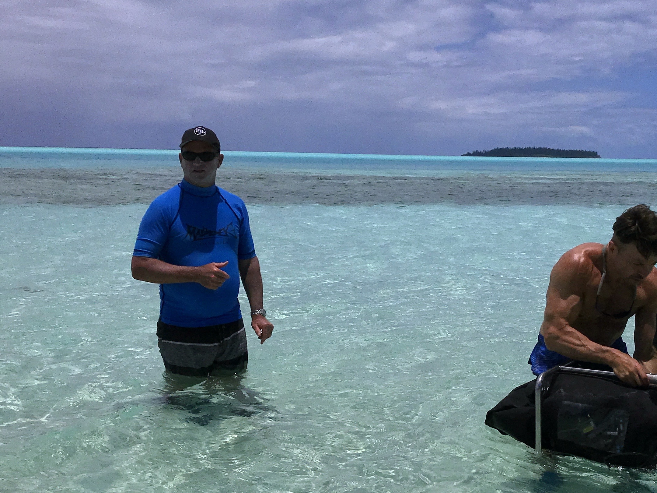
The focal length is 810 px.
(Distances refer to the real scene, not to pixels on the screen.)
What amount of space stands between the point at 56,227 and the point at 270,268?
7113 mm

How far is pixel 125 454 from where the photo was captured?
456 centimetres

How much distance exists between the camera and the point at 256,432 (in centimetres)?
483

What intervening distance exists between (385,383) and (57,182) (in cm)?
3227

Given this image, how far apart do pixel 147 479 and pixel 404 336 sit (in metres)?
3.68

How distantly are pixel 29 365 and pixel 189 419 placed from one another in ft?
6.86

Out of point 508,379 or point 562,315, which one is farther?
point 508,379

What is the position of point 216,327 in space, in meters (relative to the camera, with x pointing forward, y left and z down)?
(4.62, 0.61, 0.45)

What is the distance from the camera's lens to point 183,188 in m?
4.45

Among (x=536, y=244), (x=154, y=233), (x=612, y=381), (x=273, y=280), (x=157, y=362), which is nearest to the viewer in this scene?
(x=612, y=381)

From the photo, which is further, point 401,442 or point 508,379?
point 508,379

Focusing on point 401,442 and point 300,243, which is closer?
point 401,442

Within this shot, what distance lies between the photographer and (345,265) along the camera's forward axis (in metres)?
12.0

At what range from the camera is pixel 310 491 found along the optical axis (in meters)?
4.02

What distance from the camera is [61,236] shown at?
50.8 feet

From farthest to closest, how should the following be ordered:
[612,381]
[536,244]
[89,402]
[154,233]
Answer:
1. [536,244]
2. [89,402]
3. [154,233]
4. [612,381]

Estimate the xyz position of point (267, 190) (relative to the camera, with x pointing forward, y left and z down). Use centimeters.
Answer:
(3237, 236, -221)

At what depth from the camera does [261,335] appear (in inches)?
181

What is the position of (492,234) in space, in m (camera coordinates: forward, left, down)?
(16.28, -3.37, -0.26)

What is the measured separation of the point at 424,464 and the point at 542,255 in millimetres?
9209

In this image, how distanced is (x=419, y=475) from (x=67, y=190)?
27.9 m

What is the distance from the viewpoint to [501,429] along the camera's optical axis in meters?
3.81

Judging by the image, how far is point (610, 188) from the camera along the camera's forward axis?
123 feet
